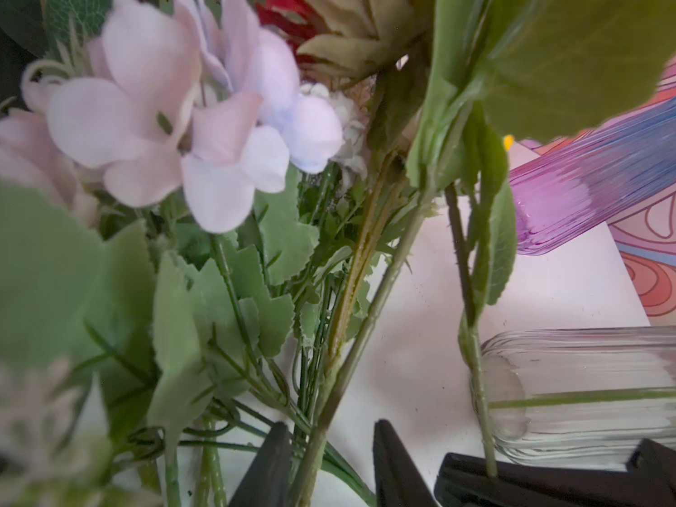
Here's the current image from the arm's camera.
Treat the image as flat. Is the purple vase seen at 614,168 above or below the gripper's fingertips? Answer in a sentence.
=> The purple vase seen at 614,168 appears above the gripper's fingertips in the image.
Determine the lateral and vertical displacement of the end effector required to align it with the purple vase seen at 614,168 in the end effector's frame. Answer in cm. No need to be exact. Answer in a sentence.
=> To center the purple vase seen at 614,168 on the tool axis, the gripper moves 28 cm right and 4 cm up.
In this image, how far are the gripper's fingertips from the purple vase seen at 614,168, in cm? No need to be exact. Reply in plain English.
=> Straight-line range from the fingertips to the purple vase seen at 614,168: 36 cm.
